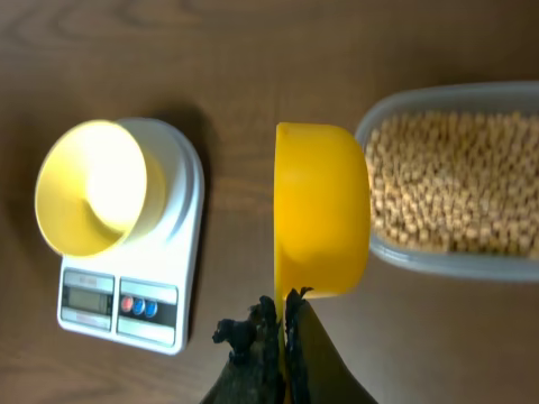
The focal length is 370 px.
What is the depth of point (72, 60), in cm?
46.3
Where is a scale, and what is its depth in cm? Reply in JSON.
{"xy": [125, 286], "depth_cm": 35.2}
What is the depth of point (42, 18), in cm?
49.6
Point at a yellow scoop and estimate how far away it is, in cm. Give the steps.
Pixel: (320, 163)
Opposite edges: (321, 125), (321, 296)
Apparent span = 296 - 125 = 171 px
Real span ~ 5.6 cm
Depth = focal length * real span / apparent span = 370 * 5.6 / 171 = 12.1 cm
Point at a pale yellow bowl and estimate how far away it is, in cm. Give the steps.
Pixel: (100, 191)
Opposite edges: (69, 131), (120, 243)
Apparent span = sqrt((120 - 69)**2 + (243 - 131)**2) = 123 px
Real span ~ 11.0 cm
Depth = focal length * real span / apparent span = 370 * 11.0 / 123 = 33.1 cm
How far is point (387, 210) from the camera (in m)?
0.249
